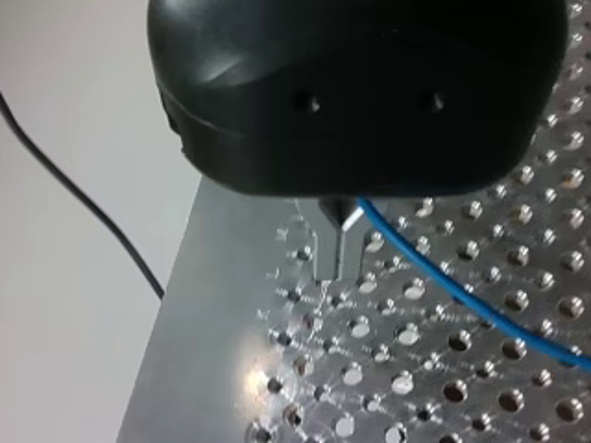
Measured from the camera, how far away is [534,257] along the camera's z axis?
0.234m

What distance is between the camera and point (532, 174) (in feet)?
0.825

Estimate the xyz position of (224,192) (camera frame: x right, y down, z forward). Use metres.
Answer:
(-0.035, -0.014, 0.280)

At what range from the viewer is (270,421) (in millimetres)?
225

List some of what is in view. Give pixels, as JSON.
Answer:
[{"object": "black cord", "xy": [37, 155]}]

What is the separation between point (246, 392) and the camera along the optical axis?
0.763 ft

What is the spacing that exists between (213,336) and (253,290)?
0.027 m

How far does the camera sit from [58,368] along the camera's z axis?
64.7cm

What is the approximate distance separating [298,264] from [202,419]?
78 millimetres

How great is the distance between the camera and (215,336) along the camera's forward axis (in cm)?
24.6

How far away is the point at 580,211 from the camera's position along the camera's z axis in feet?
0.785

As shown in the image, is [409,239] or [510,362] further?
[409,239]

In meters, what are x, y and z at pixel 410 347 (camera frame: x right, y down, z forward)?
(0.047, 0.052, 0.228)

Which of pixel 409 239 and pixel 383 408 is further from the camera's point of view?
pixel 409 239

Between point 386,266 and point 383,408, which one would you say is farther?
point 386,266

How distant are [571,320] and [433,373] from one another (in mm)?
58

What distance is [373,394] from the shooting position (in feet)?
0.730

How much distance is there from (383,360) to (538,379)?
59 mm
